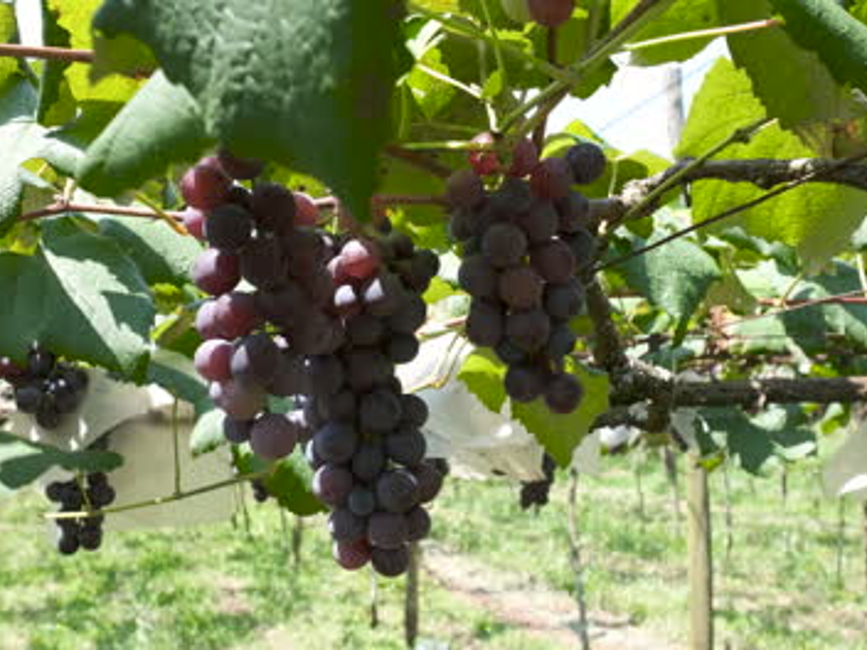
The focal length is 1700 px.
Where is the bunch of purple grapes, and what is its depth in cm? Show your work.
Position in the image: (318, 350)
Edge pixels: (230, 158), (407, 562)
Size in pixels = √((407 - 230)² + (562 - 158)²) = 441 px
Real size ≈ 20.7 cm
Depth = focal length · real size / size in pixels = 1700 · 20.7 / 441 = 79.8 cm
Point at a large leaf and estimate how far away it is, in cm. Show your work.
Position in the image: (784, 212)
Edge pixels: (695, 99), (838, 252)
Size in pixels = √((838 - 695)² + (252 - 99)²) = 209 px
Real size ≈ 13.4 cm
Depth = focal length · real size / size in pixels = 1700 · 13.4 / 209 = 109.0 cm
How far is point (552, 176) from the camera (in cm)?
81.3
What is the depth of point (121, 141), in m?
0.711
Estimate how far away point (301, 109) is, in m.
0.625
